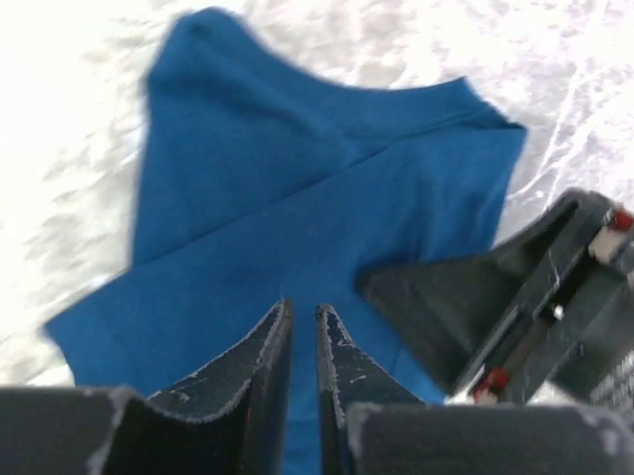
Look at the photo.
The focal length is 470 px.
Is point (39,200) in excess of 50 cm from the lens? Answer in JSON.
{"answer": false}
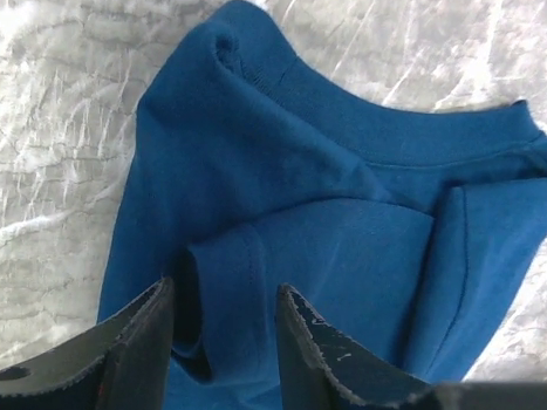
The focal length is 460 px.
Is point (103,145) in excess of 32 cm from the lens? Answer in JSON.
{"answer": false}
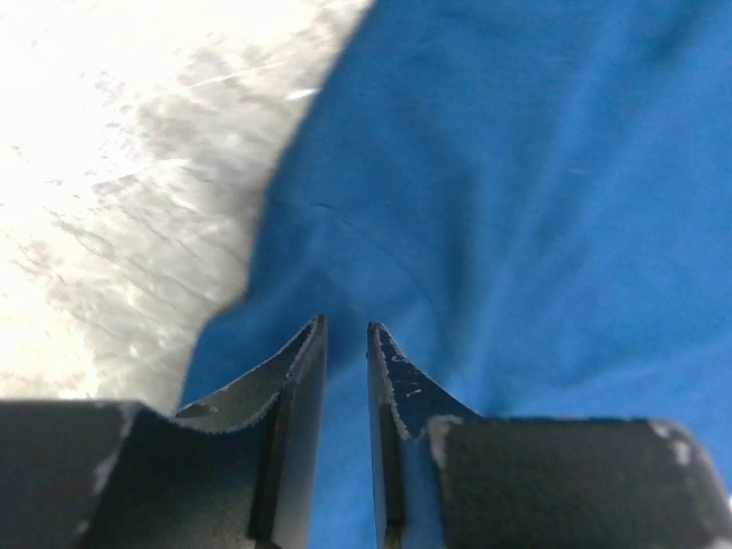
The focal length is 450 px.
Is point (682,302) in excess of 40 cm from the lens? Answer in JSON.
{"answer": false}
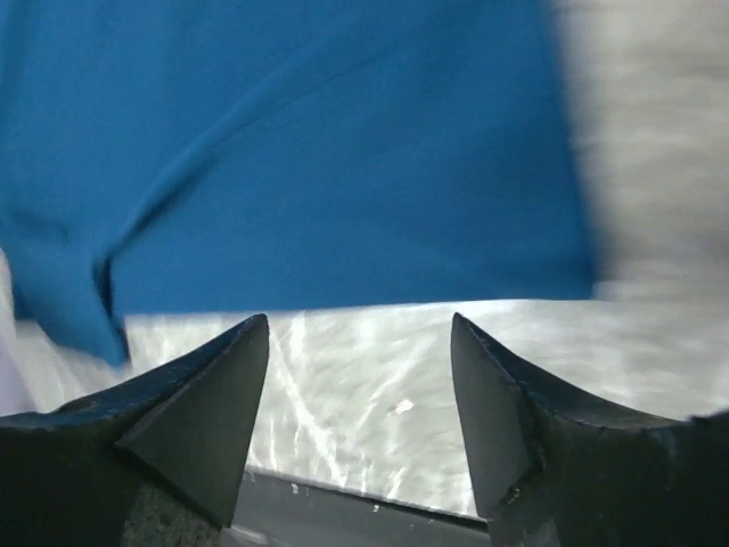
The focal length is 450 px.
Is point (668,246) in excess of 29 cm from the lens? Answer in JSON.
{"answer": false}
